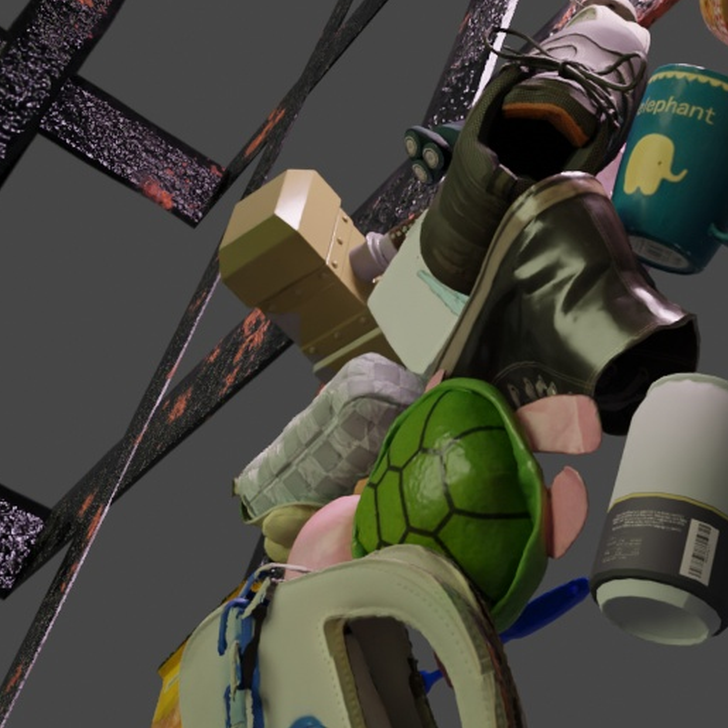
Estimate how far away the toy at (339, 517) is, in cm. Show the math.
Opposite edges: (298, 531), (589, 509)
Real span ≈ 16.0 cm
Span in pixels = sqrt((589 - 298)^2 + (531 - 509)^2) = 292 px
Focal length ≈ 1300 px
Distance = focal length * real span / span in pixels = 1300 * 16.0 / 292 = 71.2 cm
